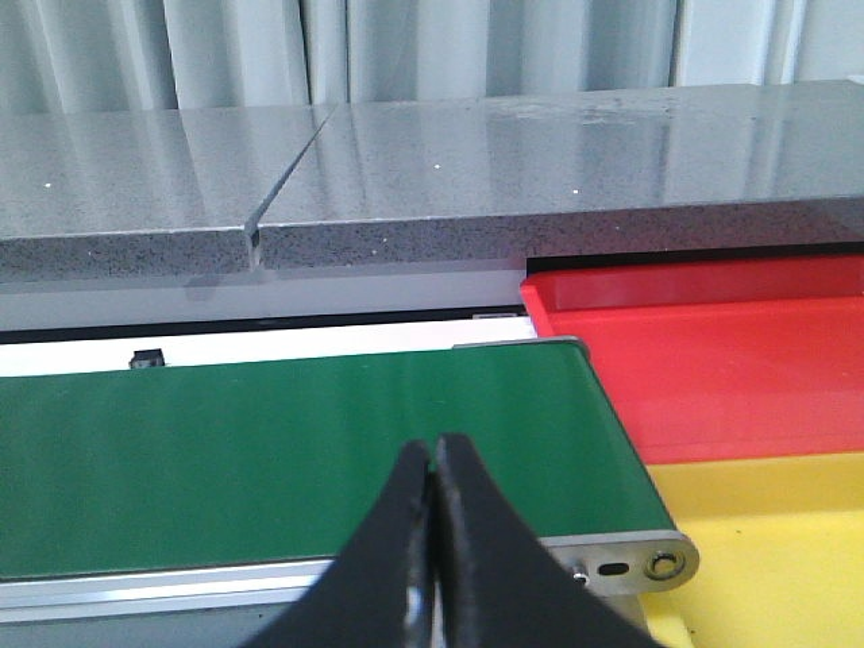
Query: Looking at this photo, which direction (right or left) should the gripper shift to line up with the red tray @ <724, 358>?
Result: Right
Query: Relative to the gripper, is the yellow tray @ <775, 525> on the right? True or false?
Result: True
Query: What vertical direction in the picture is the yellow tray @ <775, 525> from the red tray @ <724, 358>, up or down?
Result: Down
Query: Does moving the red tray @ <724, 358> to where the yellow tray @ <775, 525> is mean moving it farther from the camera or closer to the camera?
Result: Closer
